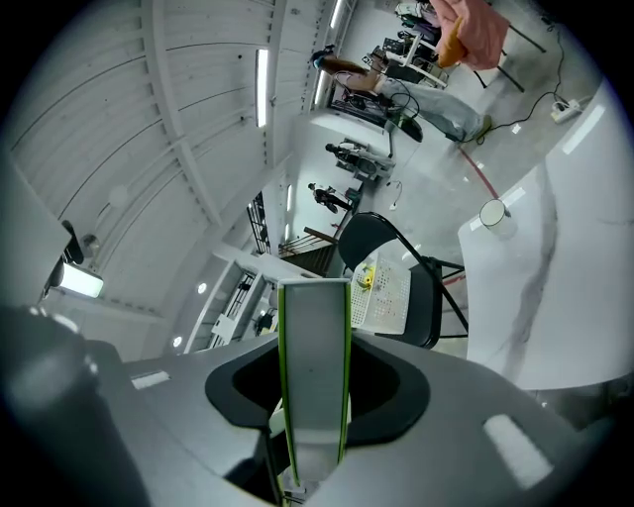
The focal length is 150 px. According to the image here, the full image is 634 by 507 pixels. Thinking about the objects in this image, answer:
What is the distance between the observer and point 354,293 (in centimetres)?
80.5

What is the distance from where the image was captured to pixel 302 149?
3910 millimetres

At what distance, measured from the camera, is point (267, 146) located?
2800 mm

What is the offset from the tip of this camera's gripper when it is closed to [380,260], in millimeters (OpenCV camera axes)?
(283, -43, 515)

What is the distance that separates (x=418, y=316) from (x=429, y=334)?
3.81 inches

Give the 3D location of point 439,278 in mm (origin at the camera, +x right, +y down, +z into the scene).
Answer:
(476, 78, 488)

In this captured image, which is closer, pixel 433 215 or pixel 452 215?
pixel 452 215

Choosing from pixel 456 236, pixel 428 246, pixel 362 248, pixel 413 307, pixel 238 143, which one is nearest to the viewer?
pixel 413 307

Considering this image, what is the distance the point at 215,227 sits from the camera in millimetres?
2384

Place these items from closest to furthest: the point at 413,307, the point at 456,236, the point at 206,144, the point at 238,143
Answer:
the point at 413,307 → the point at 456,236 → the point at 206,144 → the point at 238,143

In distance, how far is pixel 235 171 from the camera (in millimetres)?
2362

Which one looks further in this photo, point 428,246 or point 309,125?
point 309,125

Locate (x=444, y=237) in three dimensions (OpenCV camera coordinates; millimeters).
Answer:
(1088, -185, 1053)

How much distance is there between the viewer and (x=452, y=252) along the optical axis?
35.86 inches

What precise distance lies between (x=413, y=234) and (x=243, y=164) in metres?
3.114

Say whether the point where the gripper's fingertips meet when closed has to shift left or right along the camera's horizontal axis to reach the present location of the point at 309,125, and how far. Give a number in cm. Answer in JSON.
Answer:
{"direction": "left", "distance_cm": 19.9}

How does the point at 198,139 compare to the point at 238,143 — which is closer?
the point at 198,139

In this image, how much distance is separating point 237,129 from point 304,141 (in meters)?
2.465

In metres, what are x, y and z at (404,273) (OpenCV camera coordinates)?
(0.406, 0.071, 0.638)

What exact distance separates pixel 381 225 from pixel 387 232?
0.035 m

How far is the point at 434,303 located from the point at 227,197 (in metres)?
3.256

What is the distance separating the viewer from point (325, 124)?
122.22 inches

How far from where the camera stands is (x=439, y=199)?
49.76 inches

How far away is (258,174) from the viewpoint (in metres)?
3.070

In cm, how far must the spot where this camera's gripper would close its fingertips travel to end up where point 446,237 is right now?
144.4

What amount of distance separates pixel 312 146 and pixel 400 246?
3.894 m

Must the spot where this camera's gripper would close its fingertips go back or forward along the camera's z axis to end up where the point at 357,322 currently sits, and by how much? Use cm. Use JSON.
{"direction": "forward", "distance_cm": 63.1}
